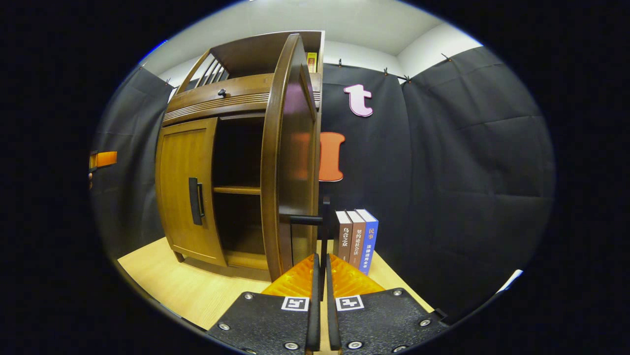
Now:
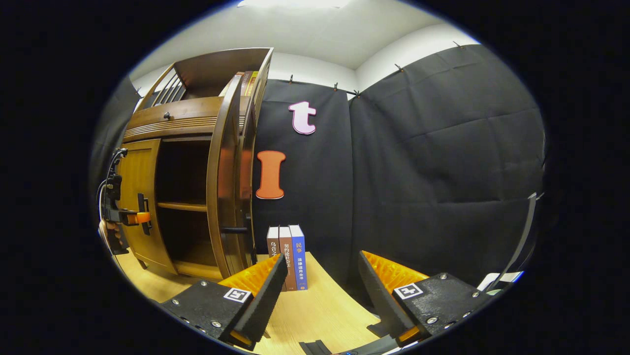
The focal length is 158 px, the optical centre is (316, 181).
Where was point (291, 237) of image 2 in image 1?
[365, 223]
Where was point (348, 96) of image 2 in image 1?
[399, 81]
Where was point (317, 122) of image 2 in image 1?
[373, 105]
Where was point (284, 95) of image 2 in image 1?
[337, 78]
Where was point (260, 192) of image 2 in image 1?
[319, 174]
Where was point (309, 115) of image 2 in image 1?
[365, 98]
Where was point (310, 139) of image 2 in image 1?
[368, 122]
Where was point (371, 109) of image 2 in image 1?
[425, 94]
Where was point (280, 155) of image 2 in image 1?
[340, 137]
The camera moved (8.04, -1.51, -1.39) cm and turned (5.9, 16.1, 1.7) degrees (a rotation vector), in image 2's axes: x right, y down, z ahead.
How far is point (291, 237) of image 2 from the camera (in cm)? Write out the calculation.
Same point in image 1: (365, 223)
Lens distortion: too large to triangulate
Depth by eye: about 36.0 cm
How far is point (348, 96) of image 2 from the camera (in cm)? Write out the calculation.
Same point in image 1: (399, 81)
Lens distortion: too large to triangulate
Depth by eye: about 109.5 cm
